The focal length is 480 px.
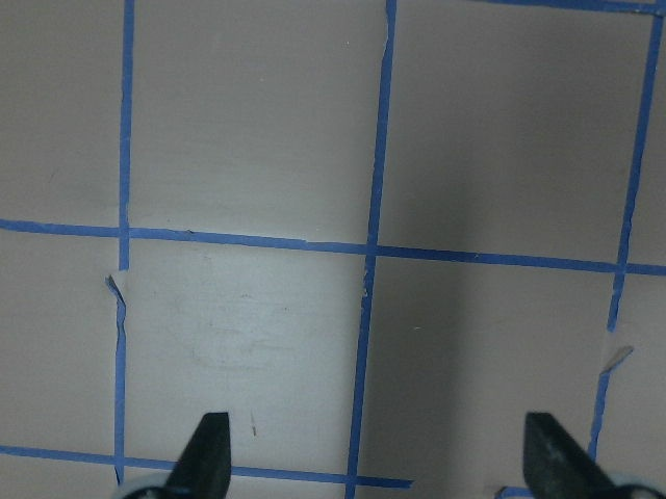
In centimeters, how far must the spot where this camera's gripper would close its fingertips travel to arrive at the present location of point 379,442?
35.9

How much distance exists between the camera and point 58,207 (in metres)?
0.467

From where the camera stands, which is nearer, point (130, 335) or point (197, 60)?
point (197, 60)

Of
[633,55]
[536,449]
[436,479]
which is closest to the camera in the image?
[536,449]

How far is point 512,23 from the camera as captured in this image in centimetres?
43.8

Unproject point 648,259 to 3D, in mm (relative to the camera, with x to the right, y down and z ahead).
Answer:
(300, 10, 462)

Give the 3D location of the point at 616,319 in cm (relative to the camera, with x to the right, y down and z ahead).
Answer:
(27.3, 7.0, 47.0)

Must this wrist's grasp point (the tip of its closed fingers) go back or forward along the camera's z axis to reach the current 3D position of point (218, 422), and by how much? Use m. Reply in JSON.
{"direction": "back", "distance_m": 0.023}

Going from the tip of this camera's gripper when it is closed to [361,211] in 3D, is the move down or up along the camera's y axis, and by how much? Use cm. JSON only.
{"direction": "up", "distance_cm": 9.4}

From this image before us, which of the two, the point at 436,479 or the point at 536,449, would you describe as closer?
the point at 536,449

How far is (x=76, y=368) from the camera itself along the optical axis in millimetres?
486

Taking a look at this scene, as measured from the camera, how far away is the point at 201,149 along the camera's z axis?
0.457 m

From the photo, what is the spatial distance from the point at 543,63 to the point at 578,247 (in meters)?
0.176

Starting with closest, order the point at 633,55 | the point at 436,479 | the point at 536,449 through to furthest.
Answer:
the point at 536,449 → the point at 633,55 → the point at 436,479

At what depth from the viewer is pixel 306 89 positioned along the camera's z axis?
1.469 feet

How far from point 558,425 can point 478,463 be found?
1.322 ft

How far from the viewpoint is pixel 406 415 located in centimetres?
48.6

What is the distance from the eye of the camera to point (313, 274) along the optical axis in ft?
1.541

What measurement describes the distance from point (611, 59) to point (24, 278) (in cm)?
59.8

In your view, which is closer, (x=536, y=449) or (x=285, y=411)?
(x=536, y=449)

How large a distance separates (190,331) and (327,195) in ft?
0.627

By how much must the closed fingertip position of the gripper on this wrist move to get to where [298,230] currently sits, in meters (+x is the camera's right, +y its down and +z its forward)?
(-0.050, -0.076, 0.304)

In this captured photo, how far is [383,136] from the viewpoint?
1.482 feet

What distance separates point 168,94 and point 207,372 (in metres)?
0.274

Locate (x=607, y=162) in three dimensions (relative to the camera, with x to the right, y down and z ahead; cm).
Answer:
(25.3, -8.1, 45.2)

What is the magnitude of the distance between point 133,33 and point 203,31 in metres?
0.065

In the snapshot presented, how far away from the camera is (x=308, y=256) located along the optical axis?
1.534 feet
